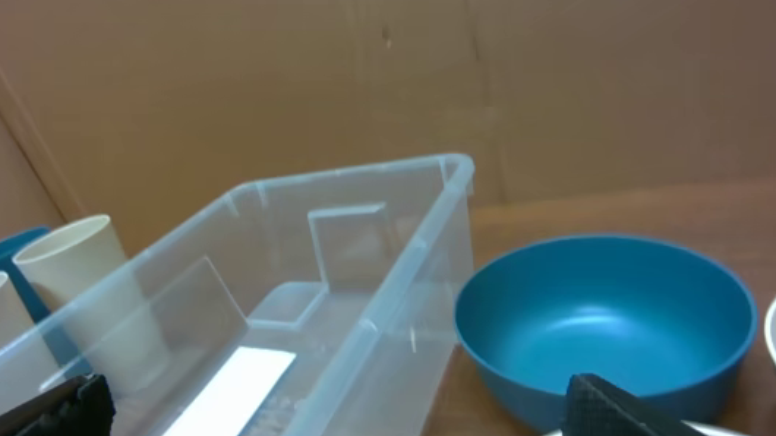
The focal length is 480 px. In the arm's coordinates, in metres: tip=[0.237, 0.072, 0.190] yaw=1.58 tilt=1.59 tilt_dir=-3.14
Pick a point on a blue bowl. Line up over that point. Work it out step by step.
Blue bowl: pixel (620, 307)
Spot straight below the gripper: below the image
Offset right in the image: about 0.170 m
Offset up in the image: about 0.231 m
Image right, in the arm's axes = (cos(yaw), sin(yaw)) = (cos(1.58), sin(1.58)) = (-0.009, 1.000)
Image up, in the arm's axes = (-sin(yaw), cos(yaw)) = (-1.000, -0.009)
Move = offset right * image right + offset up * image up = 0.170 * (-0.009, 1.000) + 0.231 * (-1.000, -0.009) = (-0.233, 0.168) m
New position = tip + move = (0.237, 0.072) + (-0.233, 0.168) = (0.004, 0.240) m
Distance to move = sqrt((-0.233)^2 + 0.168^2) = 0.287 m
Lined up to begin with (within 0.02 m)? 0.287 >= 0.02, so no
